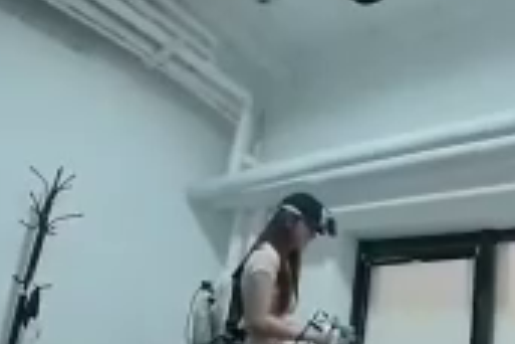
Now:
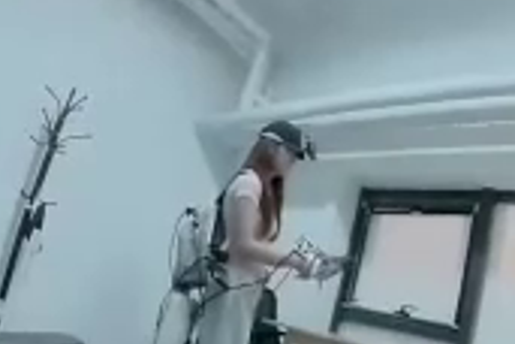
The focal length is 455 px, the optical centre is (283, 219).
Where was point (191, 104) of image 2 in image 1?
[179, 172]
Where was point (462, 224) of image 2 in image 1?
[465, 267]
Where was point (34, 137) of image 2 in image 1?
[24, 221]
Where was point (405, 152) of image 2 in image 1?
[401, 201]
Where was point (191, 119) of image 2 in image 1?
[181, 187]
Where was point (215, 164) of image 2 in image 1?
[209, 229]
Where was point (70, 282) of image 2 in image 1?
out of view
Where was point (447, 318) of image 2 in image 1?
out of view
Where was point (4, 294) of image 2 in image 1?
out of view
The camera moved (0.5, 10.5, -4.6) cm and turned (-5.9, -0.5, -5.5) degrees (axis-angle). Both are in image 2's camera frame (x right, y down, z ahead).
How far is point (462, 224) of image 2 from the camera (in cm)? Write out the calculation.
Same point in image 1: (465, 267)
Lens distortion: too large to triangulate
Depth ≈ 286.0 cm
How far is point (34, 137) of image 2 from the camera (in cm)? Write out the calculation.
Same point in image 1: (24, 221)
Lens distortion: too large to triangulate
Depth ≈ 261.2 cm
